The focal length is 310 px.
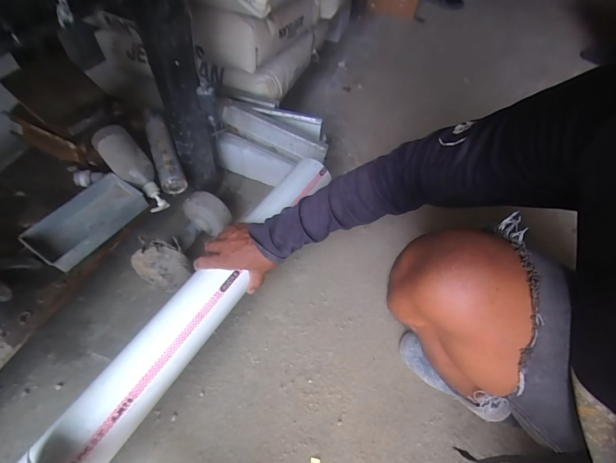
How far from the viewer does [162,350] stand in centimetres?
45.1

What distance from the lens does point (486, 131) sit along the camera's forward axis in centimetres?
30.7

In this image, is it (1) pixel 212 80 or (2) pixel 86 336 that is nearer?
(2) pixel 86 336

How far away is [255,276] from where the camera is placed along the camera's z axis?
53.5 cm

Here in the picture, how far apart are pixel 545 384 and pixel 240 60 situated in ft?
2.83

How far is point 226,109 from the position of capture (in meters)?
0.78

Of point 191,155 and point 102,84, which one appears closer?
point 191,155

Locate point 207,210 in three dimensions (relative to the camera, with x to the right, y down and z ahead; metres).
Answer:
(-0.229, -0.047, 0.707)

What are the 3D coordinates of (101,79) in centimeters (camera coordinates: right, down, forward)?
(-70.3, -51.6, 105.8)

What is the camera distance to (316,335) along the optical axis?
654mm

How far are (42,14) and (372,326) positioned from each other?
2.292 ft

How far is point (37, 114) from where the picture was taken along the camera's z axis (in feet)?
2.12

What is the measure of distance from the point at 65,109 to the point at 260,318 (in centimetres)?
59.8

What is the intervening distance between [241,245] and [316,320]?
0.27 m

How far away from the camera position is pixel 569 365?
280 millimetres

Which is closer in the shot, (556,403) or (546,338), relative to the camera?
(546,338)

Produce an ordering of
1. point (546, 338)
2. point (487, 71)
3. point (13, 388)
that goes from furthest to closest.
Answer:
point (487, 71) → point (13, 388) → point (546, 338)

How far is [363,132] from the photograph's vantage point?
1134mm

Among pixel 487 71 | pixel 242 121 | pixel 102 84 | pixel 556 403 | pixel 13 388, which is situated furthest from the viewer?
pixel 487 71

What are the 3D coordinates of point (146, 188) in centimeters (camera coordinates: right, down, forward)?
(-35.0, -9.3, 67.5)

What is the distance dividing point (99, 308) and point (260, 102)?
24.19 inches

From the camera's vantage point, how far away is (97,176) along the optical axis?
2.228 ft

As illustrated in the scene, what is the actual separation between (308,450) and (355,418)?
0.323 feet
